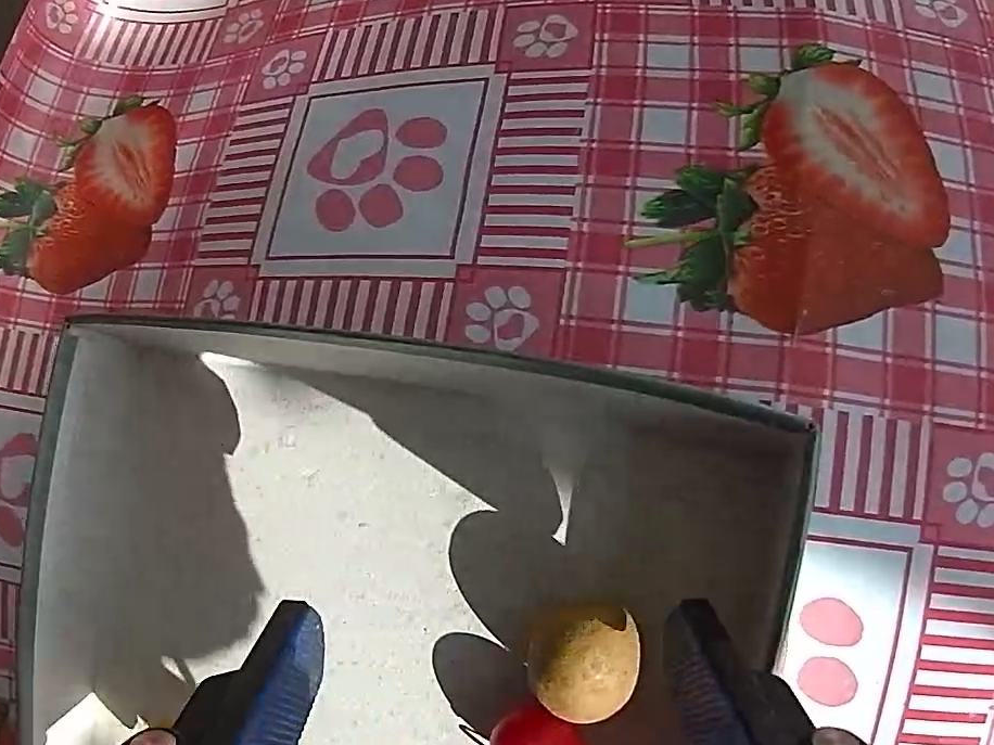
Question: Tell me how wide the tan round fruit located at x=583, y=651 is. (Unit: centimeters) Reply in plain English.
Answer: 2.4 cm wide.

Question: For this image, determine the depth of the tan round fruit located at x=583, y=651. (Unit: centimeters) Reply in plain English.
Answer: About 13.3 cm.

